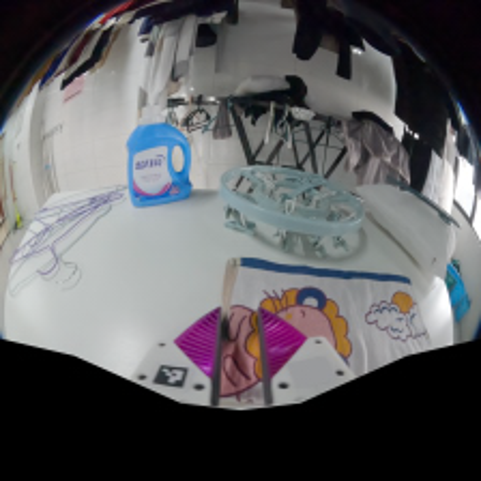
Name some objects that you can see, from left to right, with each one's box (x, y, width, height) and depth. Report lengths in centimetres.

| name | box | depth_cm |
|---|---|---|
| blue detergent bottle | [127, 105, 64, 103] | 37.6 |
| black metal drying rack | [167, 97, 181, 81] | 96.3 |
| gray garment | [213, 99, 19, 41] | 101.8 |
| white cartoon print cloth | [221, 258, 208, 141] | 18.8 |
| black garment | [243, 75, 64, 50] | 84.5 |
| gray garment | [341, 120, 69, 65] | 74.4 |
| black garment | [352, 112, 41, 23] | 79.7 |

